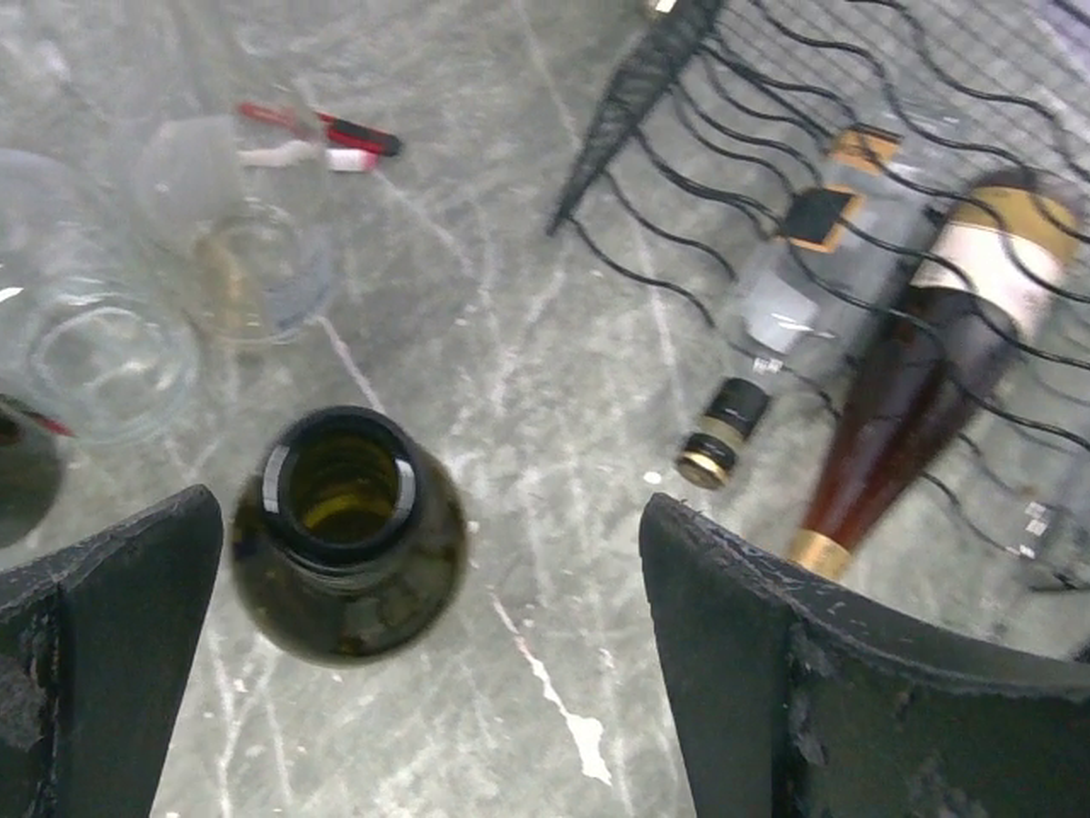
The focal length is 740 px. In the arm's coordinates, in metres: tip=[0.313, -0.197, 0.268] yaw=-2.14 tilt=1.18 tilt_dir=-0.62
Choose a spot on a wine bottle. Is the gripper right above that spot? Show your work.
Wine bottle: at (973, 302)
Where the gripper would land: (381, 580)
Error right in the image ≈ 0.313 m
Error up in the image ≈ 0.151 m
Image right, in the arm's axes = (cos(yaw), sin(yaw)) = (cos(-2.14), sin(-2.14)) = (-0.539, -0.842)
Image up, in the arm's axes = (-sin(yaw), cos(yaw)) = (0.842, -0.539)
Move = error right · image right + error up · image up = 0.313 · (-0.539, -0.842) + 0.151 · (0.842, -0.539) = (-0.042, -0.345) m
Goal = tip + move = (0.313, -0.197) + (-0.042, -0.345) = (0.271, -0.542) m
Distance to move = √((-0.042)² + (-0.345)²) = 0.348 m
Lined up (within 0.02 m)? 0.348 ≥ 0.02, so no
